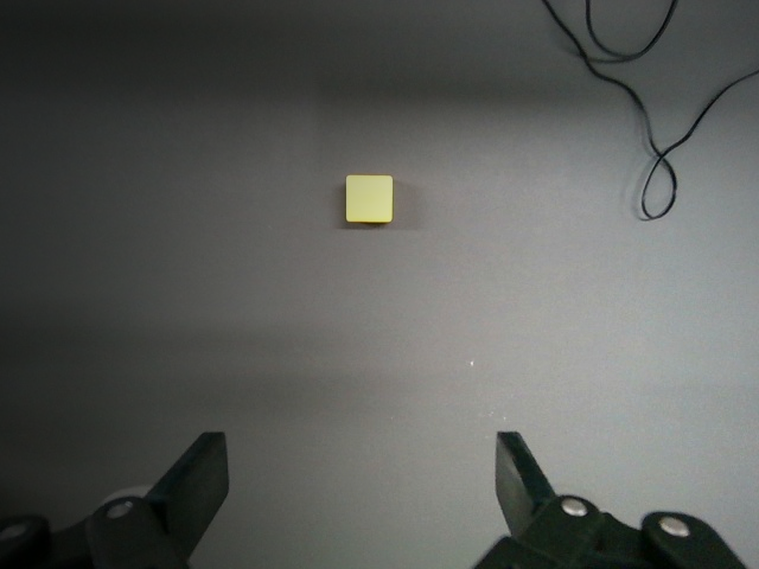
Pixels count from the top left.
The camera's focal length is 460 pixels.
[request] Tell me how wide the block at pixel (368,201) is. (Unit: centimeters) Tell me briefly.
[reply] That'd be about 5.2 centimeters.
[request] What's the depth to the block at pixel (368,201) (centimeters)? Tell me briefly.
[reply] Somewhere near 50.5 centimeters.
